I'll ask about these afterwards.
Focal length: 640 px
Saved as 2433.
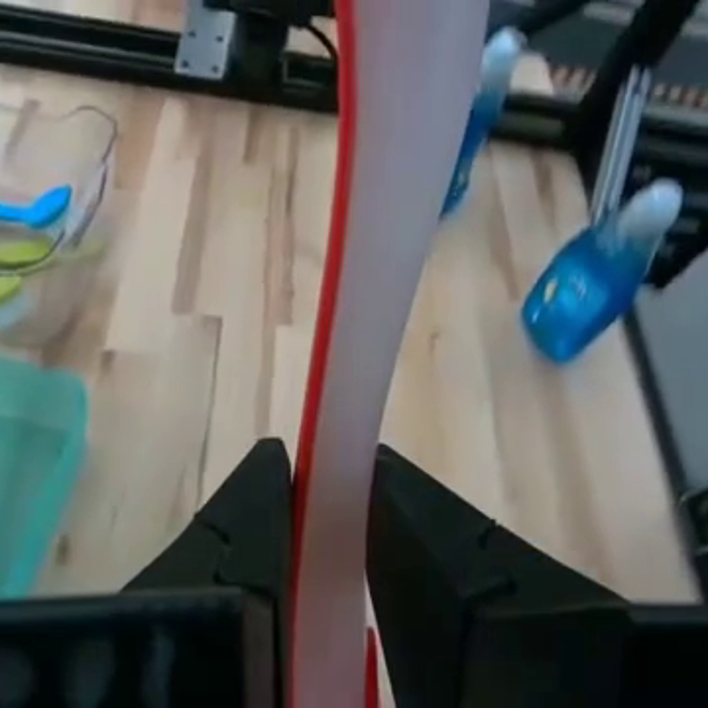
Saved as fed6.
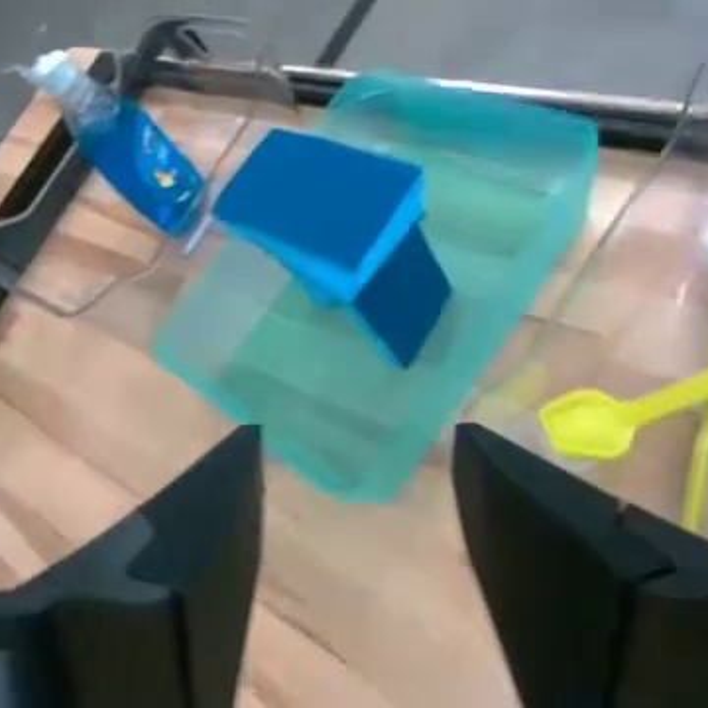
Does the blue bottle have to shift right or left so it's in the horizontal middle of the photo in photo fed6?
Right
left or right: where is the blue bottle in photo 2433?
Right
